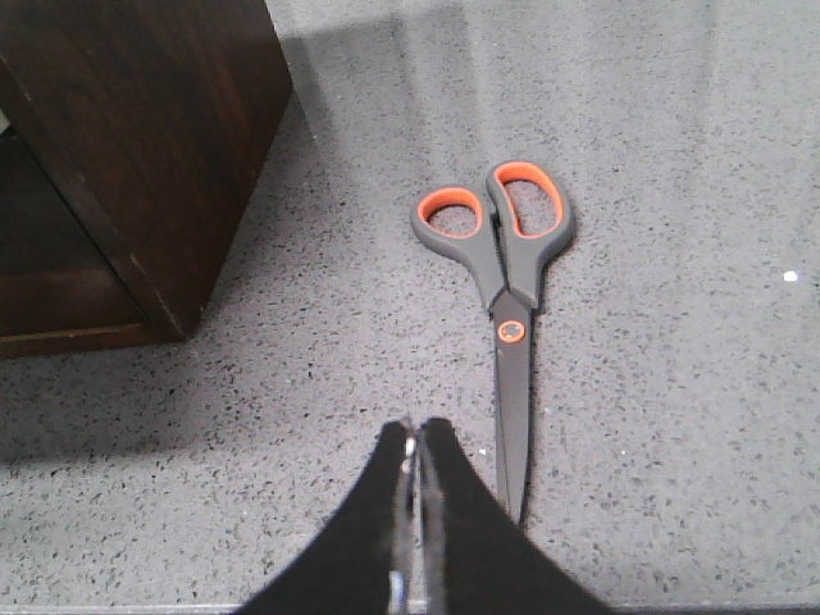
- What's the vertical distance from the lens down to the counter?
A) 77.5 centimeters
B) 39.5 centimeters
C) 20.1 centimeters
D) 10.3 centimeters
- C) 20.1 centimeters
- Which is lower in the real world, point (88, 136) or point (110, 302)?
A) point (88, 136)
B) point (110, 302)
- B) point (110, 302)
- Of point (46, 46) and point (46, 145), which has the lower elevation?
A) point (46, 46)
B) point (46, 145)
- B) point (46, 145)
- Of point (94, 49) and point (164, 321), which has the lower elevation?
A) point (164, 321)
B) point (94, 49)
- A) point (164, 321)
